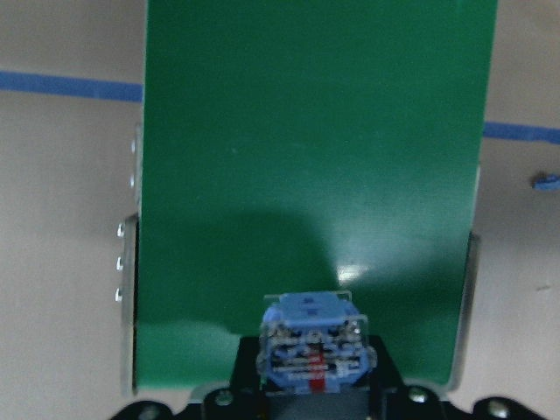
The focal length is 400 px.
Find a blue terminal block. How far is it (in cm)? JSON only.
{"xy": [316, 352], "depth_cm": 13.3}
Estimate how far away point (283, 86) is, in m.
0.169
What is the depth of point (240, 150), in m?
0.170
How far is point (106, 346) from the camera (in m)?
0.245
